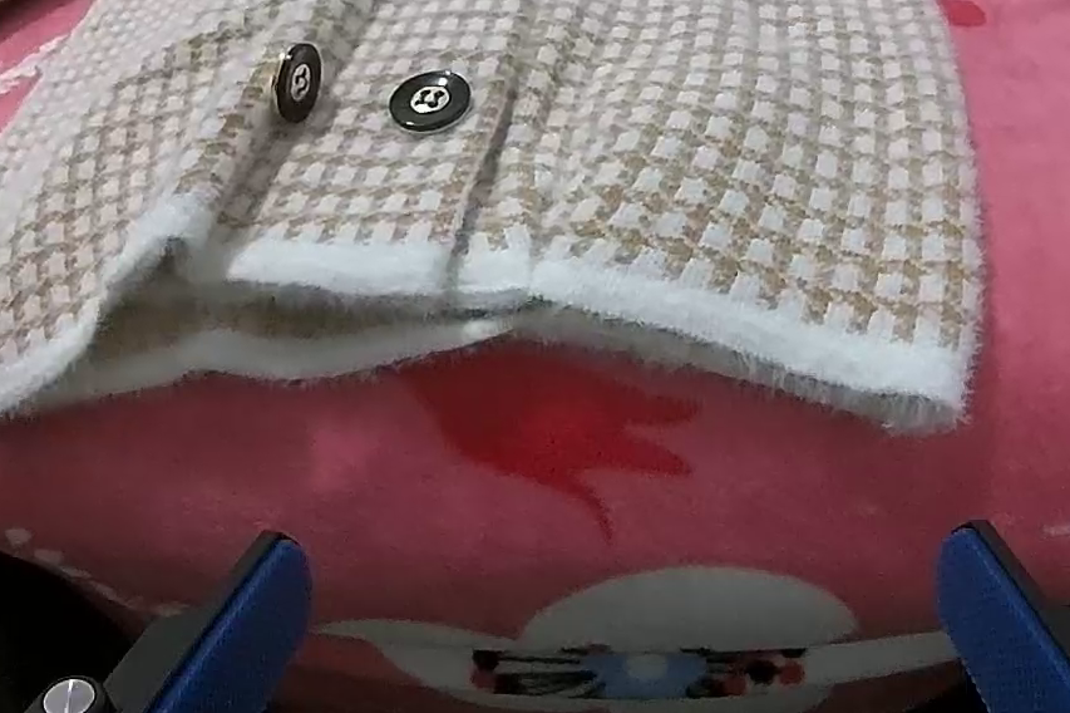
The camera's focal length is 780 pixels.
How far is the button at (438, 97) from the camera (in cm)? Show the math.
Physical size ≈ 2.7 cm
Edge pixels: (393, 116), (469, 86)
Size in pixels = √((469 − 393)² + (116 − 86)²) = 82 px
Distance from the camera = focal length × physical size / size in pixels = 780 × 2.7 / 82 = 25.7 cm
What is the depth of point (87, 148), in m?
0.240
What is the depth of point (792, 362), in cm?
19.3
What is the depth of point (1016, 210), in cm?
22.8
